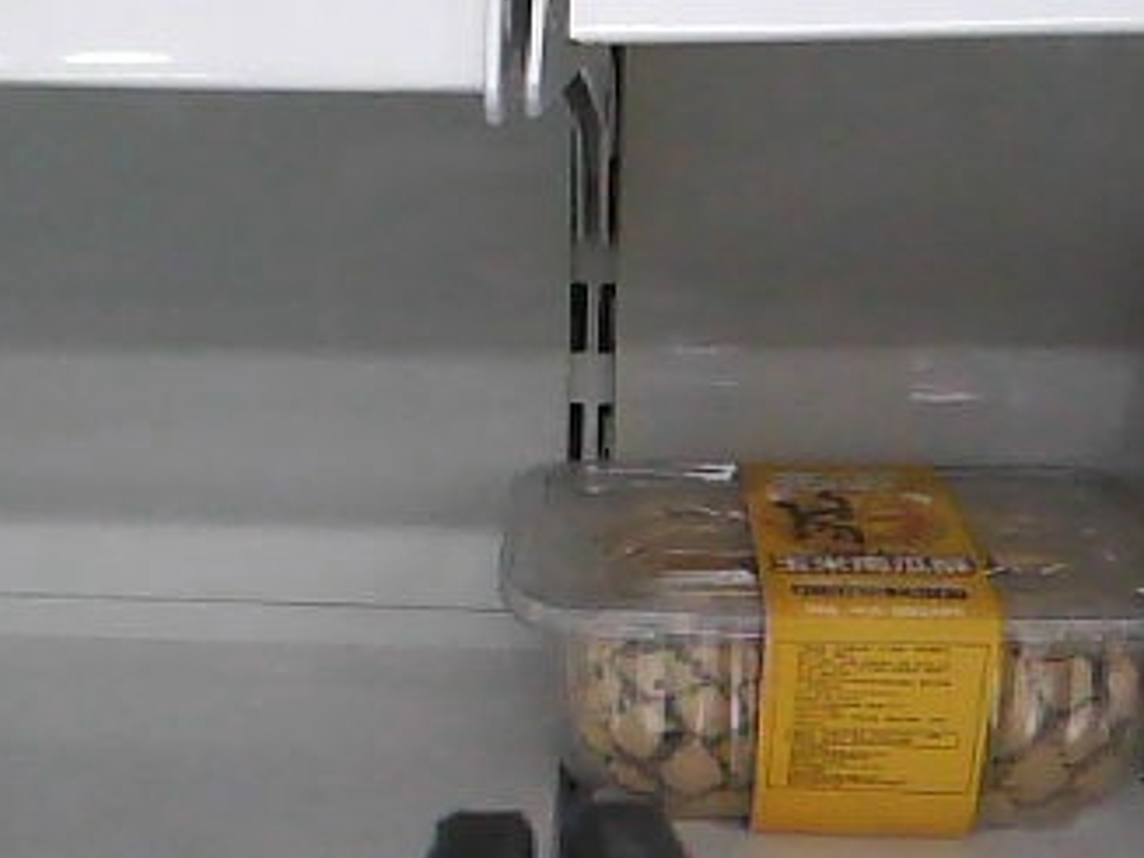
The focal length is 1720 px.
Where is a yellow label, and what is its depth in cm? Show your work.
Pixel: (858, 639)
Edge pixels: (764, 651), (1005, 651)
Size in the image = 1005 - 764 = 241 px
Actual size ~ 7.3 cm
Distance = focal length * actual size / size in the image = 1720 * 7.3 / 241 = 52.1 cm
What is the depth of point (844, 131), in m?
0.644
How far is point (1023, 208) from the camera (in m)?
0.648
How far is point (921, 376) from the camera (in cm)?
67.2
